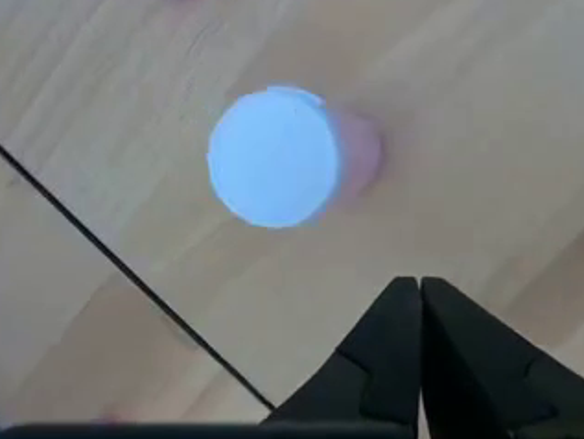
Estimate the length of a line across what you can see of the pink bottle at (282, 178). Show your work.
Physical size ≈ 2.7 cm
Edge pixels: (260, 226), (319, 99)
Apparent size = √((319 - 260)² + (226 - 99)²) = 140 px
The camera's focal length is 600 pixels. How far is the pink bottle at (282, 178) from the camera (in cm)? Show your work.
Distance from the camera = focal length × physical size / apparent size = 600 × 2.7 / 140 = 11.6 cm
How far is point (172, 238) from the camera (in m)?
0.189
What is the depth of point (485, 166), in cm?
16.7
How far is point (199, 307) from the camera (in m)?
0.190
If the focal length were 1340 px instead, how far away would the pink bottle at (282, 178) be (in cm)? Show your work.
Distance from the camera = focal length × physical size / apparent size = 1340 × 2.7 / 140 = 25.8 cm
